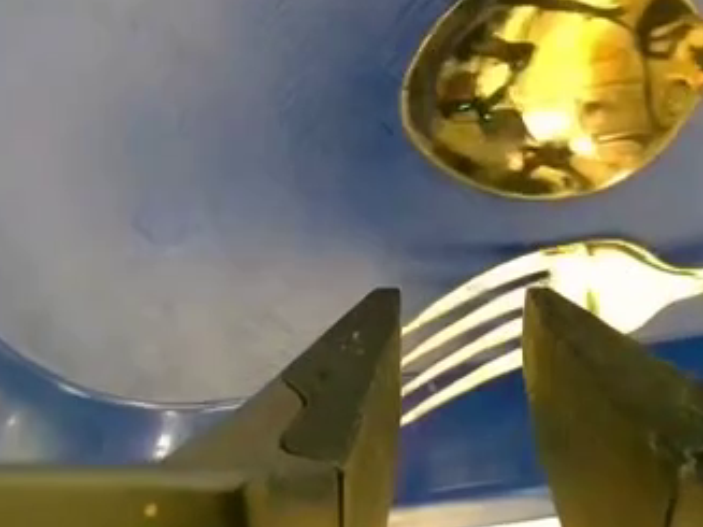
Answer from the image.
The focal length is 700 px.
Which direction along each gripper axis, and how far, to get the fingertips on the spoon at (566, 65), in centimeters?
It's 1.5 centimeters to the right, 3.8 centimeters up and 1.6 centimeters forward.
